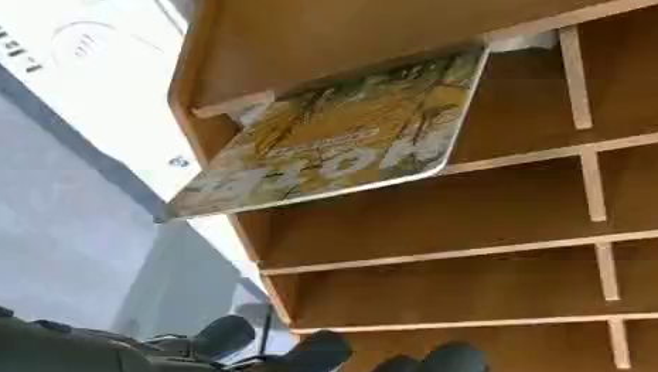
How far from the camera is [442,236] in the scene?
0.17 metres

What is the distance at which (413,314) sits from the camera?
0.19m

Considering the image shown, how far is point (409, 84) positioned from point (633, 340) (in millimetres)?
106

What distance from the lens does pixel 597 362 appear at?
7.12 inches

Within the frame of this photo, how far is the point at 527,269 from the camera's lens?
180 mm

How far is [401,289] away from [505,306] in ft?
0.11

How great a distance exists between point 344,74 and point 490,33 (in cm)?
3.5

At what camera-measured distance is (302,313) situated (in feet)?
0.67

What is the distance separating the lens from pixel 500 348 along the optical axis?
0.20 meters

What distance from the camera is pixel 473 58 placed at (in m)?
0.14

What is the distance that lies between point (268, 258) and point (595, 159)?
97 millimetres

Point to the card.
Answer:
(336,130)

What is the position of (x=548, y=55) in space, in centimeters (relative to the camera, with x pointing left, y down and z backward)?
(-5.6, -3.3, -16.2)

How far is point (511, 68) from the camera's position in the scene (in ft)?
0.54

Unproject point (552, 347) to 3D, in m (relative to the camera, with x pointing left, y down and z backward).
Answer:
(-0.069, 0.050, -0.189)
